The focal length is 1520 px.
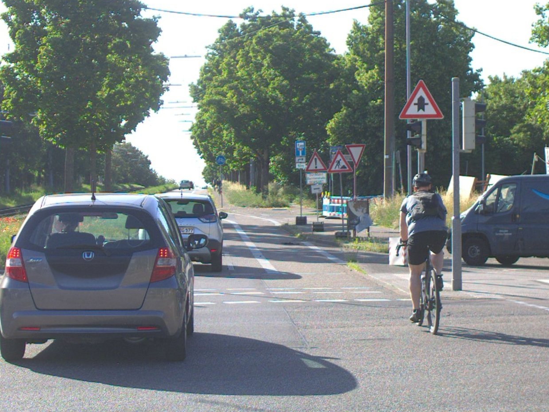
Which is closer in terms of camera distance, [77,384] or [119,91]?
[77,384]

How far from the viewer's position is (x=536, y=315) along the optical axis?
18737 mm

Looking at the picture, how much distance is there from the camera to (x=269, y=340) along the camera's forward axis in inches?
598

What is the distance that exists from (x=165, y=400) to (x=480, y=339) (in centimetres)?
547

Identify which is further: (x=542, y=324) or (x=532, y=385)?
(x=542, y=324)

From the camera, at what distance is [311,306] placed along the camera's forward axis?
1987 cm

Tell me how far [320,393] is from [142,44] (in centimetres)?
3680

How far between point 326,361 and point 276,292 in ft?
31.1

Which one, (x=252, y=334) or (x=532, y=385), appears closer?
(x=532, y=385)

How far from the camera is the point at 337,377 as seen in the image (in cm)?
1222

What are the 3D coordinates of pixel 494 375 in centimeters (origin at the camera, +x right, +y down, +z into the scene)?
(177, 136, 1231)

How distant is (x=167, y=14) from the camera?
4740cm

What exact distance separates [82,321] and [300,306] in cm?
754

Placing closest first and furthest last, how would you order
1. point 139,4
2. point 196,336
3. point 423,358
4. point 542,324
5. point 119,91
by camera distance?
point 423,358, point 196,336, point 542,324, point 139,4, point 119,91

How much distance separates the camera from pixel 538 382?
1174cm

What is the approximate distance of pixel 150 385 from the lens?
11708 millimetres

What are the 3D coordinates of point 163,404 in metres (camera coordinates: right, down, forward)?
(-0.77, 1.36, 10.51)

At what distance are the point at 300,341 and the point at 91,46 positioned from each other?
106 feet

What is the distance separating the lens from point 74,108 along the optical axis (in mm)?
48046

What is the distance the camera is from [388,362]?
13.4 metres

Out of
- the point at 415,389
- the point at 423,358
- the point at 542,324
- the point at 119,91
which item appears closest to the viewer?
the point at 415,389

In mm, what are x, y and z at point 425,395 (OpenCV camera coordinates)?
(1093, 1365, 11069)

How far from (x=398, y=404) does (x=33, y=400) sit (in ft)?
8.47
